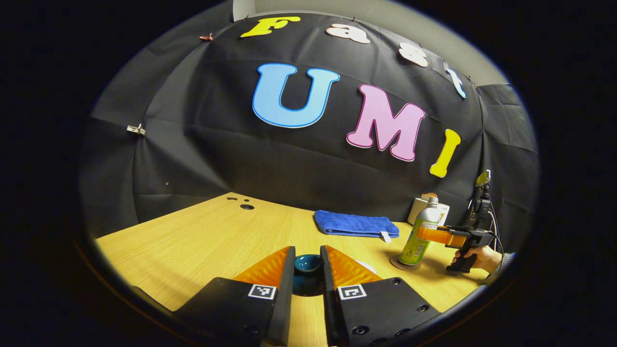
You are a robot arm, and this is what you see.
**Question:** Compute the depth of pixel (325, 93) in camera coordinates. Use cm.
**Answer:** 51.0

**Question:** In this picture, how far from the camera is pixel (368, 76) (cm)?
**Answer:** 49.3

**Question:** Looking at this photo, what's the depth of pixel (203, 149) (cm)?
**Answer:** 52.2

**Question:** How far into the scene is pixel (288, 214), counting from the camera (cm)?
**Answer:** 55.9

